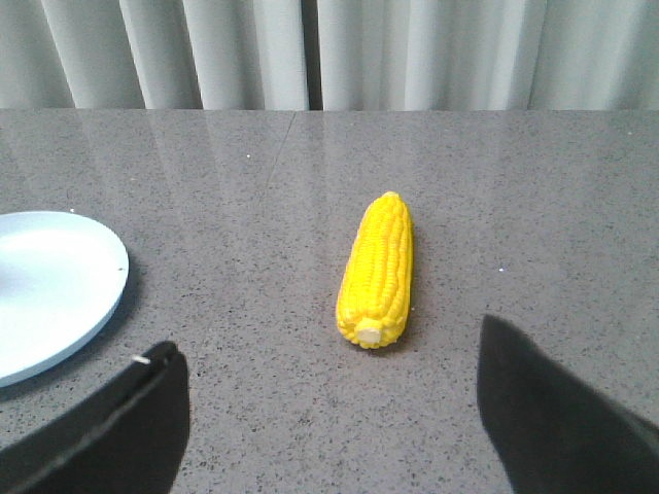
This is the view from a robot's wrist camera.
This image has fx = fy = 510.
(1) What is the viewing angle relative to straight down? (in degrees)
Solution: 53°
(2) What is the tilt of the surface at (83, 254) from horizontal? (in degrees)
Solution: 28°
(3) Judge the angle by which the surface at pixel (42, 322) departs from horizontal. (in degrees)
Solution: 1°
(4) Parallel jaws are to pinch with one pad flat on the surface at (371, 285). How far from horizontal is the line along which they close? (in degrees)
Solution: 78°
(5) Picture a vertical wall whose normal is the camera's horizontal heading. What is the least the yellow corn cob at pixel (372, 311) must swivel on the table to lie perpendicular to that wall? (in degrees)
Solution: 12°
